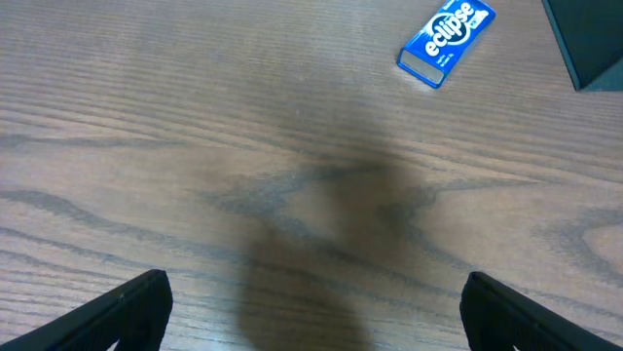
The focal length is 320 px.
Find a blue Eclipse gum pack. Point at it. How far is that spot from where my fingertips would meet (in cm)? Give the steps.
Where the fingertips would meet: pixel (311, 288), depth ≈ 9.5 cm
Blue Eclipse gum pack: pixel (429, 57), depth ≈ 22.6 cm
Forward = object depth − fingertip depth = 22.6 − 9.5 = 13.1 cm
Right of the fingertips ≈ 8.4 cm
Down from the fingertips ≈ -11.9 cm
Total distance = √(forward² + right² + down²) = √(13.1² + 8.4² + (-11.9)²) = 19.6 cm
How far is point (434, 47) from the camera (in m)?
0.23
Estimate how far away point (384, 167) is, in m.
0.22
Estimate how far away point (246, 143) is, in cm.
22.4
